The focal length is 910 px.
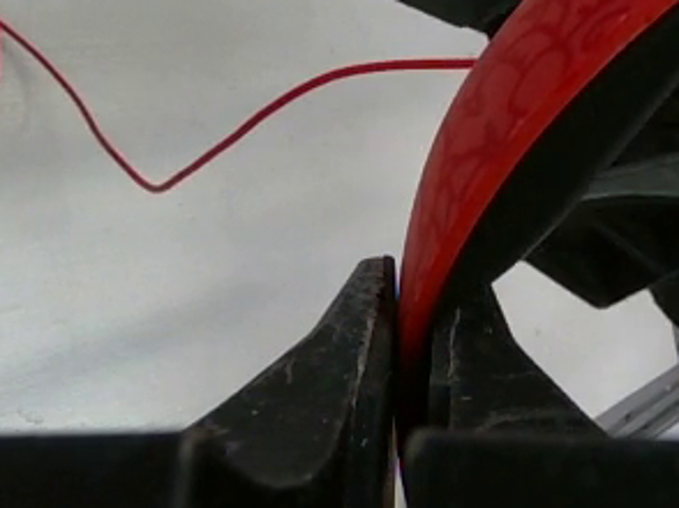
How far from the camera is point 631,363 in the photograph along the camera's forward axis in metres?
0.75

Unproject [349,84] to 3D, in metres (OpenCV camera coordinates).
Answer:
(0.008, -0.109, 0.579)

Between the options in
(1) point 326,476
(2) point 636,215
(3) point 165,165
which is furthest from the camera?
(3) point 165,165

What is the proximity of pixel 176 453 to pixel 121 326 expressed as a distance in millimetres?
451

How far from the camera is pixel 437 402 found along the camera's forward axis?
0.09 meters

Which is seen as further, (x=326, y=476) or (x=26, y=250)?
(x=26, y=250)

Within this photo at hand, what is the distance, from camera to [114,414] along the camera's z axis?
478mm

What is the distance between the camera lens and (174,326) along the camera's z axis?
0.50 meters

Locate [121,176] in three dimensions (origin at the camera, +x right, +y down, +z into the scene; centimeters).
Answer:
(-11.1, -4.1, 48.4)

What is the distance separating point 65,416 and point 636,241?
303 millimetres

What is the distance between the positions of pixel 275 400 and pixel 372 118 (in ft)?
1.67

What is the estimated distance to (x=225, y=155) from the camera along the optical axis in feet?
1.71

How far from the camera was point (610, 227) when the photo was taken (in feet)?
0.87

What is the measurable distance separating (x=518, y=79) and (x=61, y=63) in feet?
1.34

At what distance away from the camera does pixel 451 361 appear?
0.328 feet

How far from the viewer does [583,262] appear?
0.28m

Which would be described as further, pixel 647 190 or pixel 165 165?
pixel 165 165

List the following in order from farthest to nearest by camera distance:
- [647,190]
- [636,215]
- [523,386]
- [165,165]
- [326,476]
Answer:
[165,165] > [636,215] > [647,190] > [523,386] > [326,476]

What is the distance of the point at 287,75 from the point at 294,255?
108 mm

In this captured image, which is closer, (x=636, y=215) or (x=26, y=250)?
(x=636, y=215)

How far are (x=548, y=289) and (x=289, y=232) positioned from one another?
242mm

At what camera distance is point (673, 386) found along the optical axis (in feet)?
2.60

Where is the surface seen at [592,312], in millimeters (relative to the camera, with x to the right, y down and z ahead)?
(206, 48, 724)
